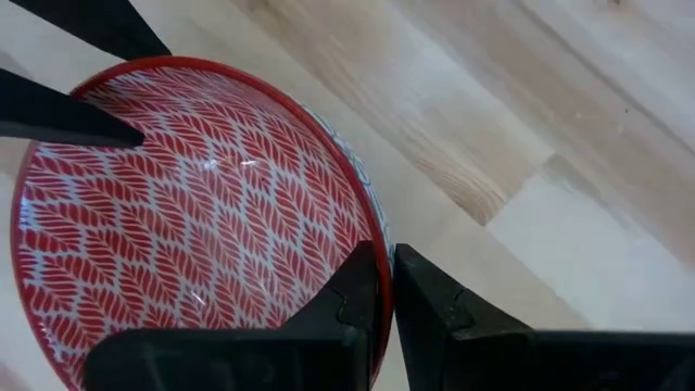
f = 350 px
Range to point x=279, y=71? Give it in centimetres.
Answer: 15.3 centimetres
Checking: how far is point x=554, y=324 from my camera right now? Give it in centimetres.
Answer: 15.2 centimetres
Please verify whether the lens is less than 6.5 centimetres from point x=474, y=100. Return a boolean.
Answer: False
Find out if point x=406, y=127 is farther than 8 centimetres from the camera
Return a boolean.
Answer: True
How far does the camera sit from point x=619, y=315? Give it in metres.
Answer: 0.150 metres
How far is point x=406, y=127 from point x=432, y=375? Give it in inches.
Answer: 4.0 inches
